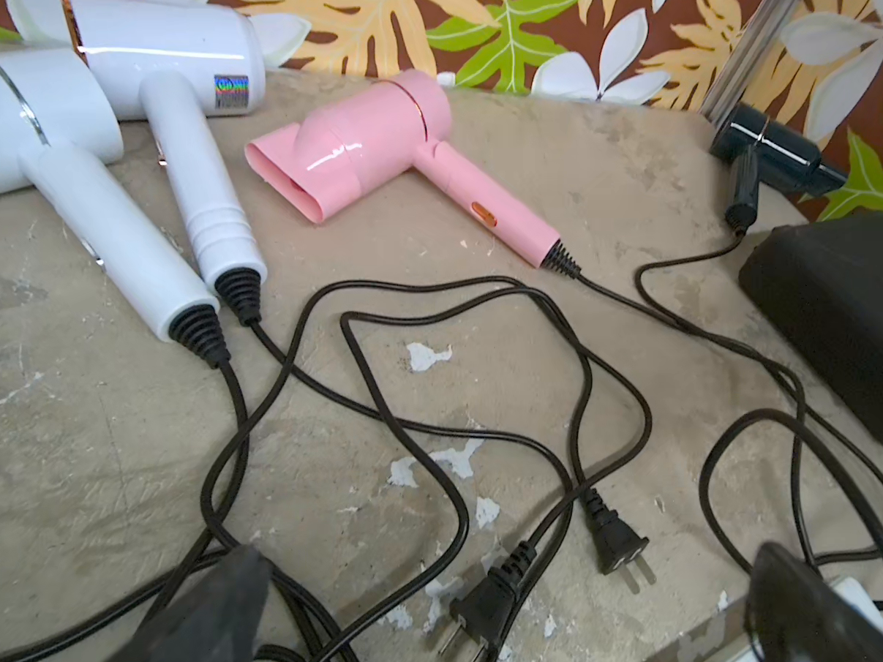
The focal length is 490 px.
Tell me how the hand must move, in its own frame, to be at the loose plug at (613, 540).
right 54 millimetres, down 141 millimetres, forward 119 millimetres
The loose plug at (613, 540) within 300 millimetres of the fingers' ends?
yes
